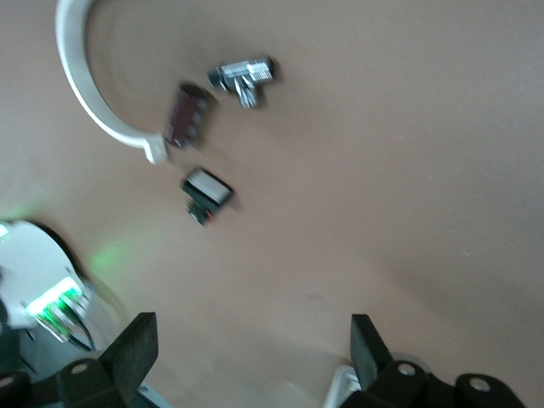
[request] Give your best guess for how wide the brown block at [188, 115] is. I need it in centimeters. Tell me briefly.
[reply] About 3.0 centimeters, judging by the image.
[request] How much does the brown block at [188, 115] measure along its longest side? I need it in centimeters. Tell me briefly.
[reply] About 6.5 centimeters, I think.
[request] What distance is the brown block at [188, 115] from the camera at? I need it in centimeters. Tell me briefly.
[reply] Maybe 32.2 centimeters.
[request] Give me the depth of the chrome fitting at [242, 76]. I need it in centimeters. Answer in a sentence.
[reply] The depth is 28.4 centimeters.
